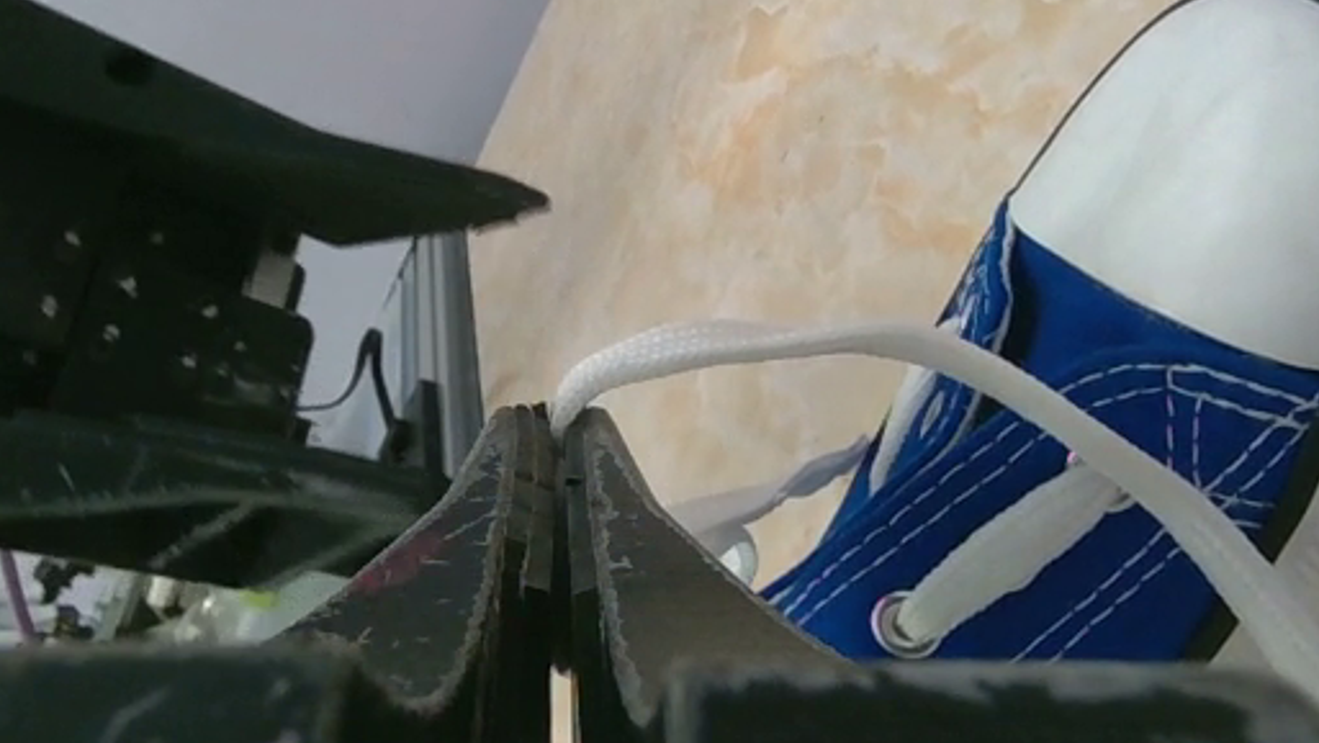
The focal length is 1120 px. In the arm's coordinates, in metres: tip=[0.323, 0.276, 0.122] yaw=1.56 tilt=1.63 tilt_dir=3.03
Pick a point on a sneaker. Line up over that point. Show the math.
Sneaker: pixel (1176, 466)
Spot straight below the gripper: (834, 521)
Gap right in the image: about 0.040 m
Gap up in the image: about -0.009 m, after correcting for the viewing angle (in raw pixels, the point is above the landing spot)
Image right, in the arm's axes = (cos(yaw), sin(yaw)) = (cos(1.56), sin(1.56)) = (0.011, 1.000)
Image up, in the arm's axes = (-sin(yaw), cos(yaw)) = (-1.000, 0.011)
Move = gap right * image right + gap up * image up = 0.040 * (0.011, 1.000) + (-0.009) * (-1.000, 0.011) = (0.009, 0.040) m
Target = tip + move = (0.323, 0.276) + (0.009, 0.040) = (0.332, 0.316) m
Distance to move = sqrt(0.009^2 + 0.040^2) = 0.041 m
Lined up to begin with (within 0.02 m)? 0.041 >= 0.02, so no
